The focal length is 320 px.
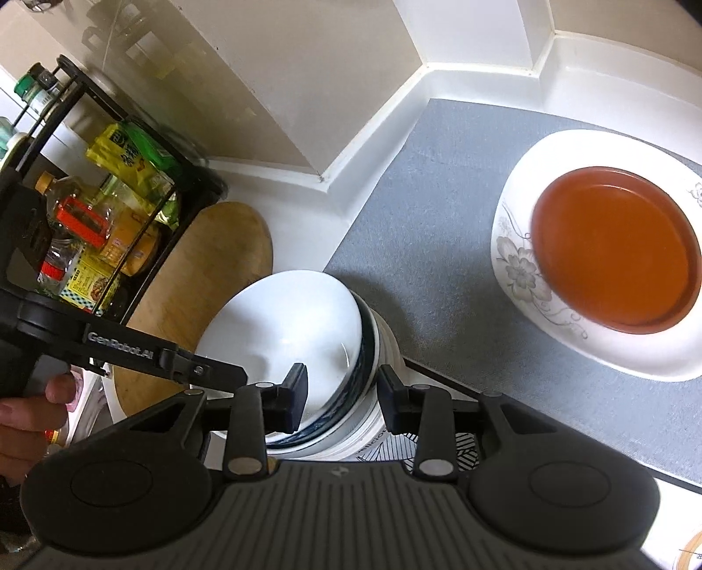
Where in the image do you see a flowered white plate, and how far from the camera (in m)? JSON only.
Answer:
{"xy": [518, 268], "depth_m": 0.205}

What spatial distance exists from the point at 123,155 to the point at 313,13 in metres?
0.36

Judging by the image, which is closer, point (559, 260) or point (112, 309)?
point (559, 260)

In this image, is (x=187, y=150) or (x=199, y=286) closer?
(x=199, y=286)

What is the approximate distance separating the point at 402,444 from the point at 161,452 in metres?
0.18

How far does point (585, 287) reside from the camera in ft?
0.61

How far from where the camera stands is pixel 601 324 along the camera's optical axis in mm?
165

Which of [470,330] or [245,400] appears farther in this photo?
[470,330]

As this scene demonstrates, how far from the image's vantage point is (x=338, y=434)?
145mm

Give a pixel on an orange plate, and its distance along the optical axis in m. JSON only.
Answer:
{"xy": [614, 248], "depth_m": 0.184}

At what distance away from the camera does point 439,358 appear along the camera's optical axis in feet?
0.76

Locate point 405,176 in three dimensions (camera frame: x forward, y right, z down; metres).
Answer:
(0.322, 0.064, -0.122)

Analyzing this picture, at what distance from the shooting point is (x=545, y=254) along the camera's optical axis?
20.5cm

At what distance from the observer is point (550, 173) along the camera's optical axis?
0.741ft

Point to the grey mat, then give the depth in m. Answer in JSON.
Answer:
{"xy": [439, 197], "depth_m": 0.295}

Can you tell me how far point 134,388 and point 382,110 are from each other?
485 millimetres

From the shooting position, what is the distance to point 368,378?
14.4 centimetres

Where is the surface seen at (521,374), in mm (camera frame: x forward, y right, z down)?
(197, 122, 56)

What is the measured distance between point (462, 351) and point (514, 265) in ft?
0.24

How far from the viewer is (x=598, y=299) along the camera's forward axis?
0.18 meters
